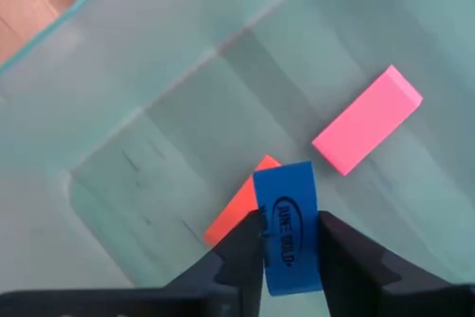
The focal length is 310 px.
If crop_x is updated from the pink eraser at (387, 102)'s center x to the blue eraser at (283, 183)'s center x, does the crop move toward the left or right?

Left

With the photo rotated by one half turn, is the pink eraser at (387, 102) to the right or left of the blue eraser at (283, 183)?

Left

